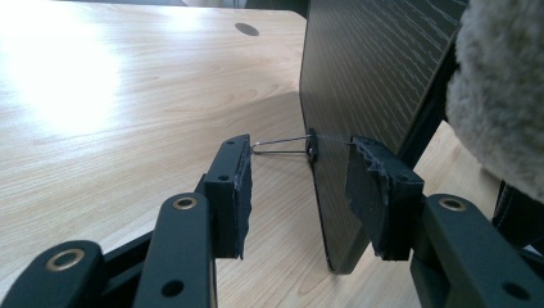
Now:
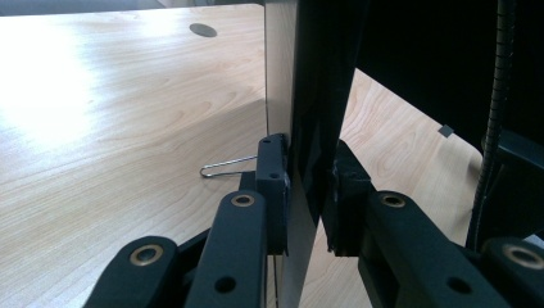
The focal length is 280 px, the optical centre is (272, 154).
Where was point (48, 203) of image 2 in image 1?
[127, 154]
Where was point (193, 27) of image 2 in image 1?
[238, 26]
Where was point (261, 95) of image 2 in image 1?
[299, 90]
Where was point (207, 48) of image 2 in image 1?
[251, 44]
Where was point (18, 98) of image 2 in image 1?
[98, 68]
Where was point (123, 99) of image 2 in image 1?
[183, 79]
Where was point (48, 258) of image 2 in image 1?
[130, 197]
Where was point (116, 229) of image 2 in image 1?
[183, 182]
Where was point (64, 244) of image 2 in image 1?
[142, 188]
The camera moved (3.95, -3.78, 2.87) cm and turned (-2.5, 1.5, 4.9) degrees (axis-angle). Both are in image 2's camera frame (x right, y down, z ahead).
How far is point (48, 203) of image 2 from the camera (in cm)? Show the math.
Same point in image 1: (127, 154)
Lens distortion: small
With the camera's turn undone = (127, 154) rotated by (2.5, -1.5, -4.9) degrees = (118, 155)
Disparity in x = 118 − 48 = 70 px
Pixels from centre = 118 − 272 = -154 px
Depth = (focal length × move right − pixels from centre × move ahead) / disparity = (280 × 3.95 − (-154) × 2.87) / 70 = (1106 − (-441.98)) / 70 = 1547.98 / 70 = 22.1 cm
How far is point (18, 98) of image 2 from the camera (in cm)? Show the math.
Same point in image 1: (98, 68)
Lens distortion: small
With the camera's turn undone = (98, 68) rotated by (2.5, -1.5, -4.9) degrees = (78, 69)
Disparity in x = 78 − 18 = 60 px
Pixels from centre = 78 − 272 = -194 px
Depth = (focal length × move right − pixels from centre × move ahead) / disparity = (280 × 3.95 − (-194) × 2.87) / 60 = (1106 − (-556.78)) / 60 = 1662.78 / 60 = 27.7 cm
